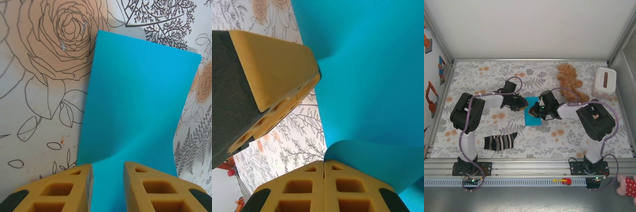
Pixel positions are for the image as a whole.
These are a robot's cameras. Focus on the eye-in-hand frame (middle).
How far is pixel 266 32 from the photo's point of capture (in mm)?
153

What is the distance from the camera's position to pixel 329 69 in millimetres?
104

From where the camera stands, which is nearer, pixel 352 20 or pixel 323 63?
pixel 352 20

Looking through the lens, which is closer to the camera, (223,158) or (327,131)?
(223,158)

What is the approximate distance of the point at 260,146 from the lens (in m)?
0.270

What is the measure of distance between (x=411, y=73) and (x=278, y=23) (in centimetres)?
10.9

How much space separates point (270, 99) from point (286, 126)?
109mm

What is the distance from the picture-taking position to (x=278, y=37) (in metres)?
0.141

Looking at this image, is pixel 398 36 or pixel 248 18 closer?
pixel 398 36

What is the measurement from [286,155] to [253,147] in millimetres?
138

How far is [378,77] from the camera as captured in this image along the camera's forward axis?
0.262ft

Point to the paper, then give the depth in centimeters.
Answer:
[389,163], 7.2 centimeters

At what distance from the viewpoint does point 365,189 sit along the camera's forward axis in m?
0.065

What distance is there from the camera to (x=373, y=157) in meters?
0.077

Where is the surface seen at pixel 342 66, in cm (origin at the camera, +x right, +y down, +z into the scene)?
(1.4, -2.2, 9.5)

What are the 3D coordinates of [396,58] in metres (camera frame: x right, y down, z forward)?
(0.033, -0.020, 0.071)

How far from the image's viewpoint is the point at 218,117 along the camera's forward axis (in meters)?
0.069

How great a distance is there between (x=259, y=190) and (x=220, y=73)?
4.7 centimetres
